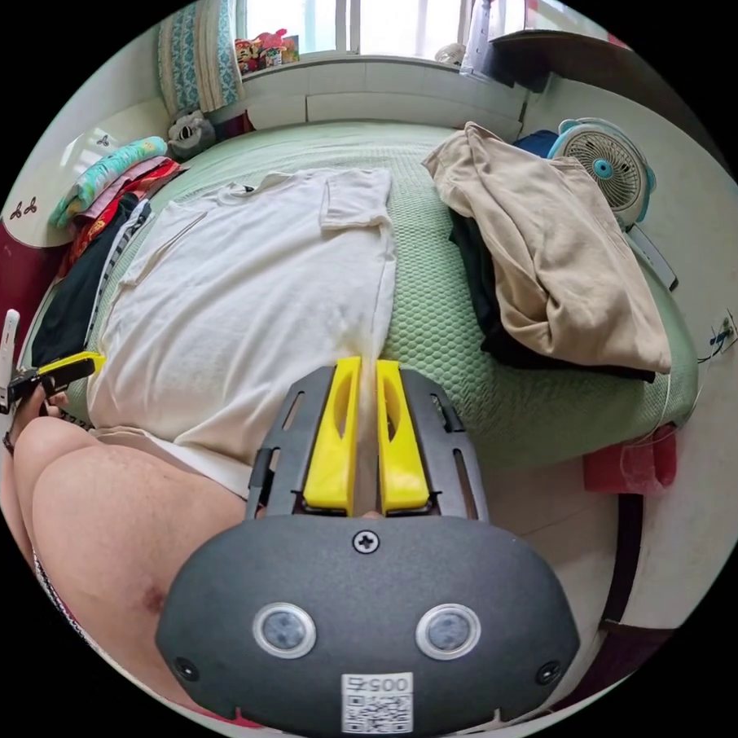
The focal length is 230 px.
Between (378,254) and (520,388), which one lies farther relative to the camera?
(378,254)

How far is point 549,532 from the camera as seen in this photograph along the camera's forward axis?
494mm

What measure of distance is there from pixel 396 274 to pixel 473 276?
0.085m

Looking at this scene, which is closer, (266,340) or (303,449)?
(303,449)

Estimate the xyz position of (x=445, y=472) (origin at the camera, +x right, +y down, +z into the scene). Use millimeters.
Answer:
(24, 33, 65)

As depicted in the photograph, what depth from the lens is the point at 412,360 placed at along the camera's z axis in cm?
18.2

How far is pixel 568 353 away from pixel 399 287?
0.156m

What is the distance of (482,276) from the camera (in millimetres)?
149

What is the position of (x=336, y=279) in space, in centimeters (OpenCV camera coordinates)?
(-3.3, -8.9, 21.6)

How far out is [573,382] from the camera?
172 millimetres

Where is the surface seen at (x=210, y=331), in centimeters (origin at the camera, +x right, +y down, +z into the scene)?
(-16.0, -3.7, 19.8)

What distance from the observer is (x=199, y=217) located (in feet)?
0.990

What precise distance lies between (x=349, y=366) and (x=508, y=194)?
0.719ft

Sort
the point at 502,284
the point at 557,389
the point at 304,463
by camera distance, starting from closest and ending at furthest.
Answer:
the point at 304,463, the point at 502,284, the point at 557,389

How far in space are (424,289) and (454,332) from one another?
0.175 ft

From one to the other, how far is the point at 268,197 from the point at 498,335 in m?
0.413

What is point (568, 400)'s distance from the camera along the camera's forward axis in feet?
0.566

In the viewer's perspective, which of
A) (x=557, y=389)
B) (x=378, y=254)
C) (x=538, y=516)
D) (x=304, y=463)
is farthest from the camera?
(x=538, y=516)

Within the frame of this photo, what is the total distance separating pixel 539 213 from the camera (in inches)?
5.34

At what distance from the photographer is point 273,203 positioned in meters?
0.299

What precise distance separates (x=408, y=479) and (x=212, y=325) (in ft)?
0.765

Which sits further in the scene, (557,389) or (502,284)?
(557,389)

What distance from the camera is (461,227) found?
176mm
